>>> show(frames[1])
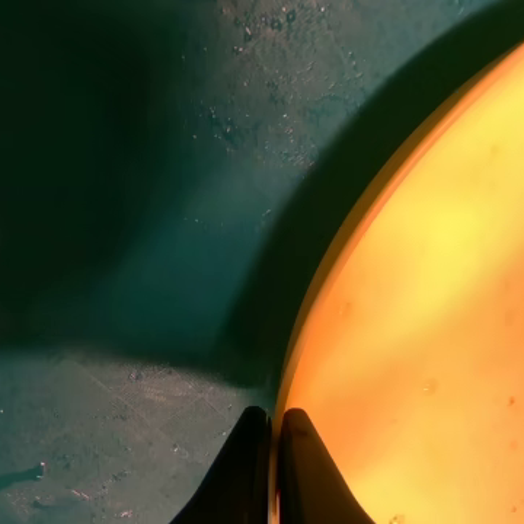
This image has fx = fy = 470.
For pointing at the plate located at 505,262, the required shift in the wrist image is up.
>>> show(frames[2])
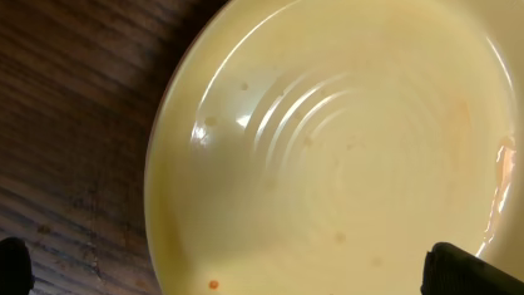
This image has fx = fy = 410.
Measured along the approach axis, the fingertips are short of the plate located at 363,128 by 8 cm.
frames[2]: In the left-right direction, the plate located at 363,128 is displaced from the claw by 6 cm to the right.
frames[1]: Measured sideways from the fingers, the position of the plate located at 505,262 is 5 cm to the right.
